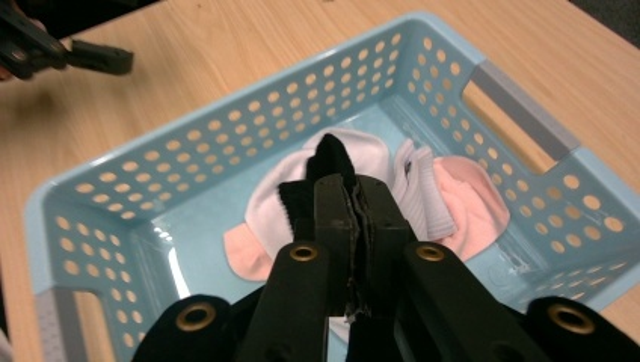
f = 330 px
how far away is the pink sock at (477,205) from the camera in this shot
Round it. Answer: 24 centimetres
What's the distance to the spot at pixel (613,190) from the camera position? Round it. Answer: 18 centimetres
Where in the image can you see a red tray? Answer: There isn't a red tray in this view.
